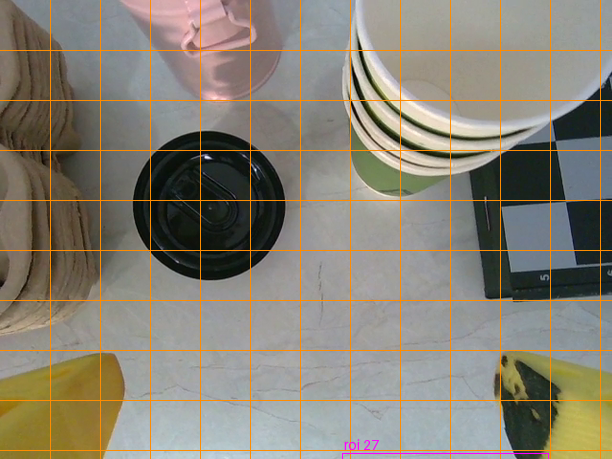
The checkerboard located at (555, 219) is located 215mm from the end effector's fingertips.
